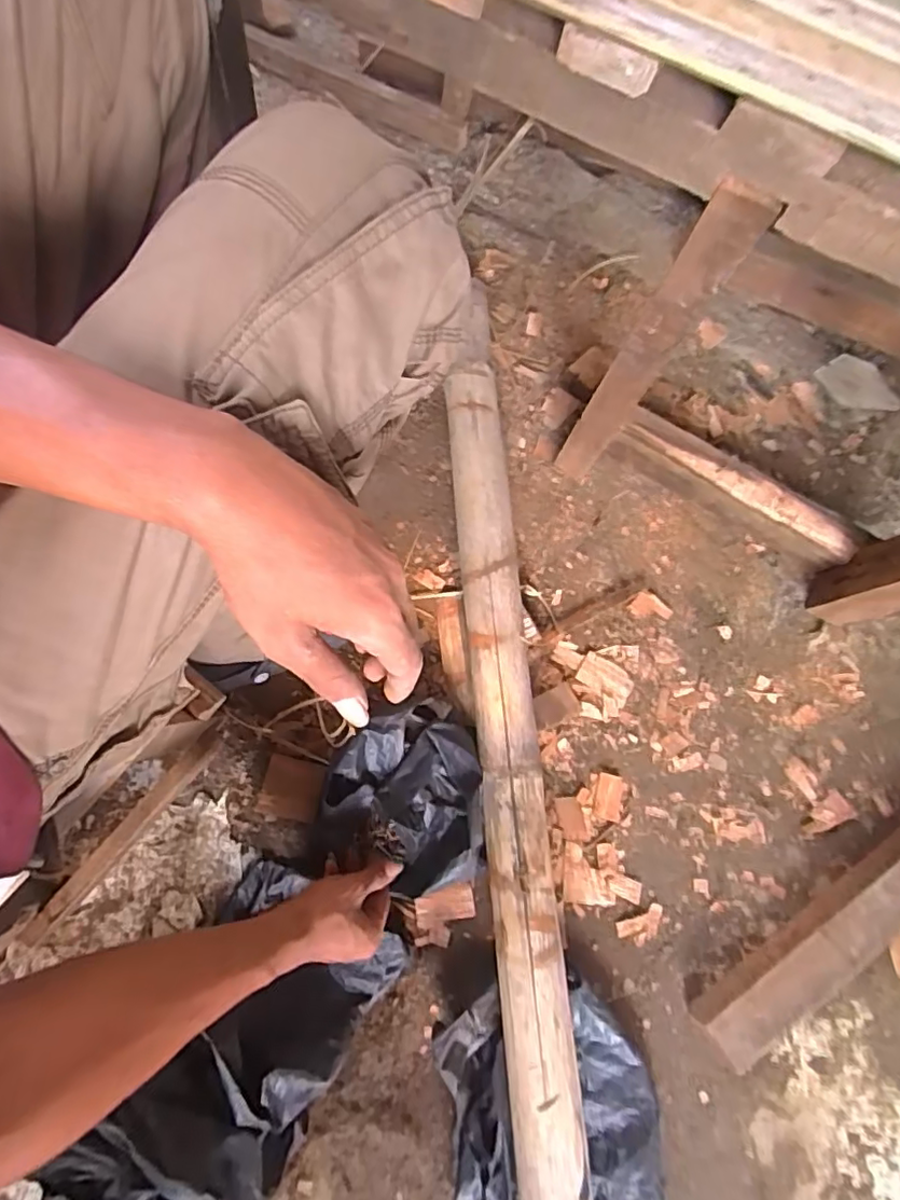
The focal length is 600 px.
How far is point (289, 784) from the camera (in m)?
0.64
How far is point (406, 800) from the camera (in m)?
0.58
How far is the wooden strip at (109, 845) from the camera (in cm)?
57.4
